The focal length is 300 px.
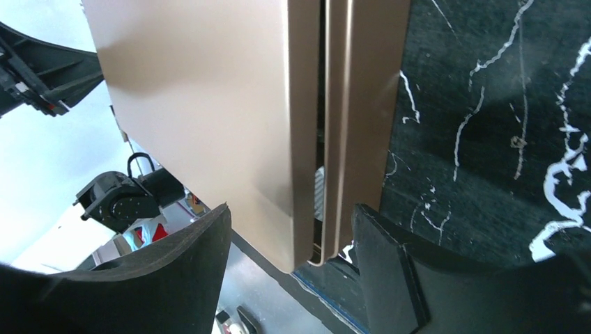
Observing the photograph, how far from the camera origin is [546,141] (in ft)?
0.43

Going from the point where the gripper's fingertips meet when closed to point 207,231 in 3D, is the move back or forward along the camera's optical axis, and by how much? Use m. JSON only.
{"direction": "back", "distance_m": 0.041}

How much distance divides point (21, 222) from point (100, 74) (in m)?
0.50

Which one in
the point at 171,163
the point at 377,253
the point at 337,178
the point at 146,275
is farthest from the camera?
the point at 171,163

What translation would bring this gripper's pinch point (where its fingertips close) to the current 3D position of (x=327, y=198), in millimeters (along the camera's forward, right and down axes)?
(17, 19, -3)

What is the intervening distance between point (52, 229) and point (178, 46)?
0.39m

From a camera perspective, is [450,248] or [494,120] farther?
[450,248]

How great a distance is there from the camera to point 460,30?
137mm

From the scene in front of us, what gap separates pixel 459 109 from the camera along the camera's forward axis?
15.2cm

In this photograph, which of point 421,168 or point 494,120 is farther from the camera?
point 421,168

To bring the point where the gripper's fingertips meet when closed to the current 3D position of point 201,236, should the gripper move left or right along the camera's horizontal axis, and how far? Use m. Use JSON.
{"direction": "left", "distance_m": 0.030}

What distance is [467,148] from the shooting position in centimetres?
15.8

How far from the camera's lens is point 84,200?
426mm

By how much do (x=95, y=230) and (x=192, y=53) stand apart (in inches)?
14.59

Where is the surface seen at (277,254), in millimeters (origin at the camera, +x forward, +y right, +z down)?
(183, -12, 51)

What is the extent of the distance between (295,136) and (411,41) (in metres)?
0.08

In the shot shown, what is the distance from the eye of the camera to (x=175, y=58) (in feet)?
0.60

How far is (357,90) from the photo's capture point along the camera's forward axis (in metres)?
0.14

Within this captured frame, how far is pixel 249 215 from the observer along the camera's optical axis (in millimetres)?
191

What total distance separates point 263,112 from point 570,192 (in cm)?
14.2

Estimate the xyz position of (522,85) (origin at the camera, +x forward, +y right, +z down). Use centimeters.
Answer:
(12.9, 9.8, -3.7)

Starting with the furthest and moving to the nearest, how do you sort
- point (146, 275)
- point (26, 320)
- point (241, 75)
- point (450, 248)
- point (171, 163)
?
point (171, 163) > point (450, 248) > point (241, 75) > point (146, 275) > point (26, 320)

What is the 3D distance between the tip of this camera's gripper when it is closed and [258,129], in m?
0.04

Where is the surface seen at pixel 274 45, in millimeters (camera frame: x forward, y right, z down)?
(116, -8, -48)

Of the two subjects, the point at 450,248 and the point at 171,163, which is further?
the point at 171,163

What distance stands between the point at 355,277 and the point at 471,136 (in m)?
0.18

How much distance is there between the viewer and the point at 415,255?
81mm
